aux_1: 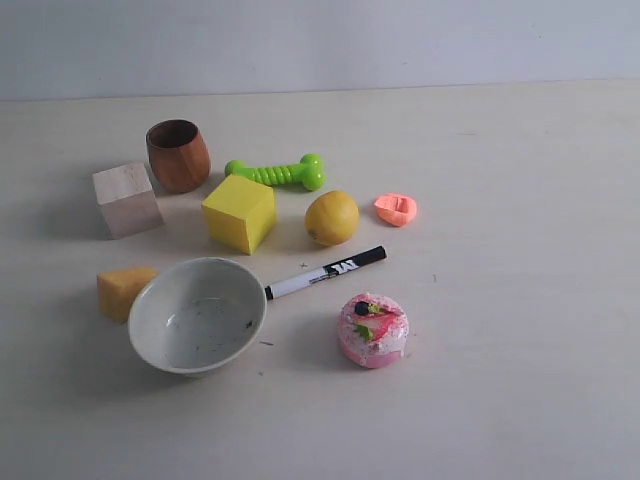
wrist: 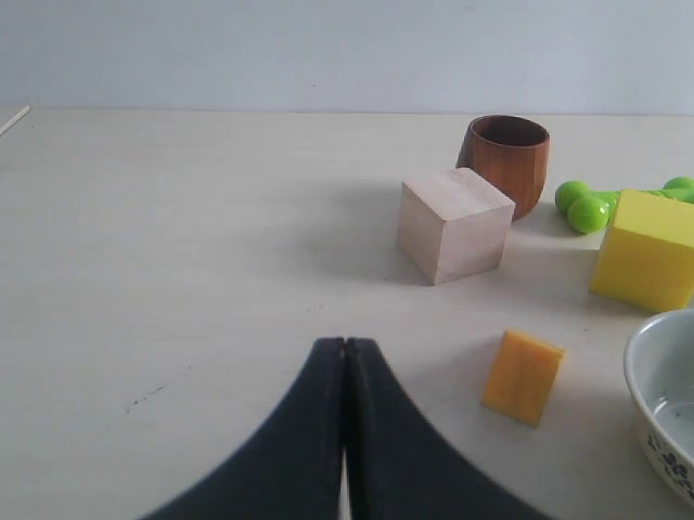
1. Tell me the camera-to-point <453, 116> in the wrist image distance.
~0.674 metres.
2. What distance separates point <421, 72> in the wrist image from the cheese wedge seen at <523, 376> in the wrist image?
~0.451 metres.
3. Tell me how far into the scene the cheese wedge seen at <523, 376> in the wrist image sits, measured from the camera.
~0.300 metres.
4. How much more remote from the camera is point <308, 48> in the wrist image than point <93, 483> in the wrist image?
~0.360 metres.
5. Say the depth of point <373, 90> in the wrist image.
~0.665 metres.
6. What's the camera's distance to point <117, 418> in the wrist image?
~0.310 metres.
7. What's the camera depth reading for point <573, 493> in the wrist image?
~0.268 metres.
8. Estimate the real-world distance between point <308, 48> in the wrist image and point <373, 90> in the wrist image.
~0.094 metres.
